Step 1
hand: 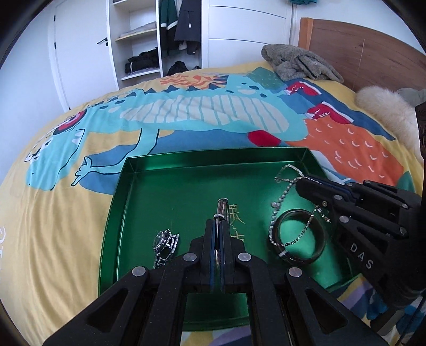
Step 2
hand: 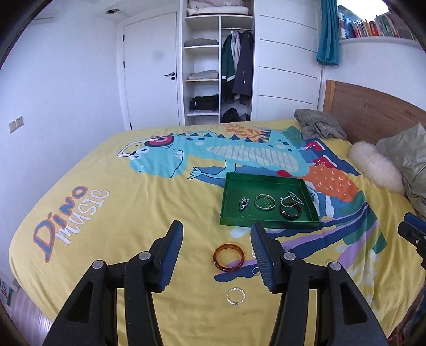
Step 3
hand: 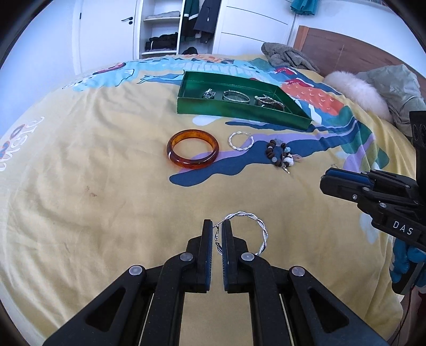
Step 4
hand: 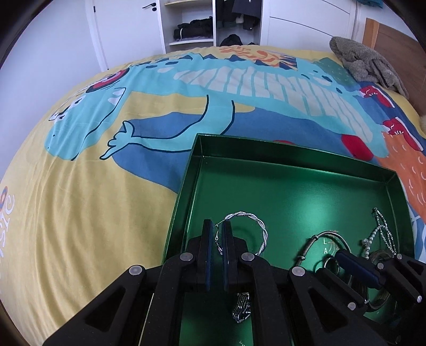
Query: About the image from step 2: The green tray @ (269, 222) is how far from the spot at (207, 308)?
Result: About 270 millimetres
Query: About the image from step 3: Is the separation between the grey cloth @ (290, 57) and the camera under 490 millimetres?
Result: No
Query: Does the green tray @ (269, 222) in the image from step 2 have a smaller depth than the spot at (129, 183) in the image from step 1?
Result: No
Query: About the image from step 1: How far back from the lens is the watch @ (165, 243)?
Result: About 162 millimetres
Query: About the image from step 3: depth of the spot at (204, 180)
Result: About 203 millimetres
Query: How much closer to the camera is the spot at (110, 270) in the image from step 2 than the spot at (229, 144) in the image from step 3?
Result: 184 millimetres
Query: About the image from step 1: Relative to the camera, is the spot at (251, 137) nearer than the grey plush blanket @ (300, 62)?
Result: Yes
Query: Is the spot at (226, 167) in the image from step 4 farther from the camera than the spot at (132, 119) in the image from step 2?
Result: No
